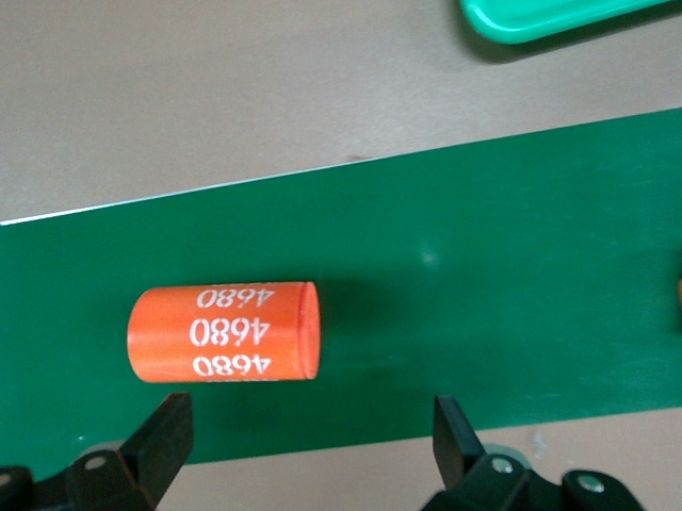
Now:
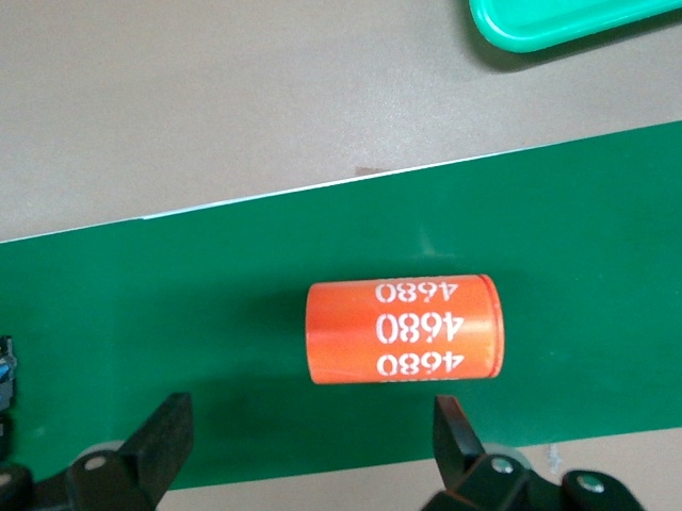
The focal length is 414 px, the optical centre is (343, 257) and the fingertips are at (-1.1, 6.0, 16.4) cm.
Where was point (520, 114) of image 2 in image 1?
[510, 105]
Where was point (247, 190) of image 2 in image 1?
[240, 175]
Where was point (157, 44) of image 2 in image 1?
[153, 30]
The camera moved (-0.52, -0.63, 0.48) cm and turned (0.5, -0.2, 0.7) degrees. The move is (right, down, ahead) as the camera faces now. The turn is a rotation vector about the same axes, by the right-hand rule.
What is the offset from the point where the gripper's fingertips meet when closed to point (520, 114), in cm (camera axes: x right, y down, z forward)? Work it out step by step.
In image 1: (510, 105)
Lens distortion: small
With the camera's turn undone = (510, 105) rotated by (-0.5, 0.2, -0.7) degrees = (509, 107)
Shift in x = 509 − 520 = -11 px
Pixels from centre = 509 − 343 = 166 px
Depth = (focal length × move right − pixels from centre × move ahead) ÷ shift = (414 × (-0.52) − 166 × 0.48) ÷ (-11) = (-215.28 − 79.68) ÷ (-11) = -294.96 ÷ (-11) = 26.8 cm
Right of the camera ≈ 11.6 cm
Down from the camera ≈ -9.4 cm
Offset = (right, down, depth) − fingertips = (11.6, -9.4, 26.8) − (-1.1, 6.0, 16.4) = (12.7, -15.4, 10.4) cm
Between the fingers? no
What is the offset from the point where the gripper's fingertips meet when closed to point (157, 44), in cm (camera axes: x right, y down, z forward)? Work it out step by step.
In image 1: (153, 30)
Lens distortion: small
With the camera's turn undone = (153, 30) rotated by (-0.5, 0.2, -0.7) degrees = (153, 37)
Shift in y = 37 − 44 = -7 px, too small to triangulate
Estimated depth ≈ 26.7 cm
Right of the camera ≈ -12.2 cm
Down from the camera ≈ -13.9 cm
Offset = (right, down, depth) − fingertips = (-12.2, -13.9, 26.7) − (-1.1, 6.0, 16.4) = (-11.1, -19.9, 10.3) cm
Between the fingers? no
